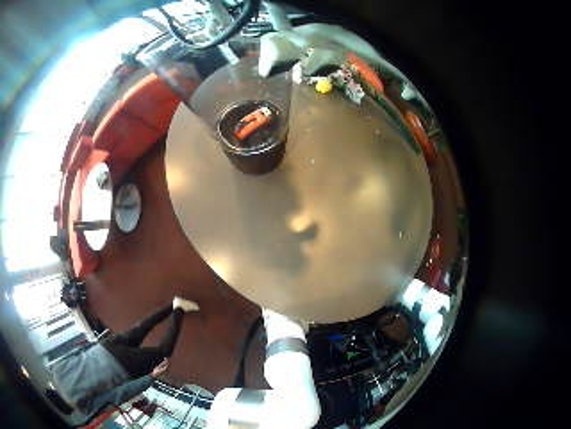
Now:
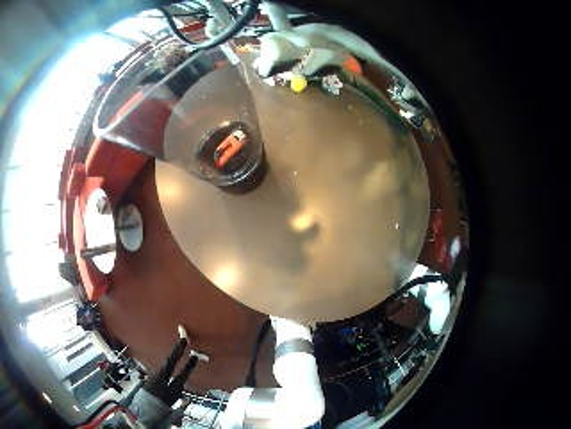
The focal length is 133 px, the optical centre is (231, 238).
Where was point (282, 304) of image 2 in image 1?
[280, 298]
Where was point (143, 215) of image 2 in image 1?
[142, 197]
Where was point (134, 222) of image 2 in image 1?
[132, 202]
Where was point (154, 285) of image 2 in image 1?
[143, 270]
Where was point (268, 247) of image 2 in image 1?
[274, 235]
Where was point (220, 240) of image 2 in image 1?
[224, 222]
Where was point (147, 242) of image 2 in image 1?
[142, 225]
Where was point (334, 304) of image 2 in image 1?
[332, 304]
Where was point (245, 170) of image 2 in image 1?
[266, 145]
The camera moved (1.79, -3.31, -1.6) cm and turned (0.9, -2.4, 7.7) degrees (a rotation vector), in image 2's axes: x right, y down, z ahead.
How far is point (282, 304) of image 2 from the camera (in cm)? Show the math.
Same point in image 1: (280, 298)
Lens distortion: too large to triangulate
Estimated depth ~ 28.5 cm
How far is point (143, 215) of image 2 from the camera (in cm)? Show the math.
Same point in image 1: (142, 197)
Lens distortion: too large to triangulate
Estimated depth ~ 142.3 cm
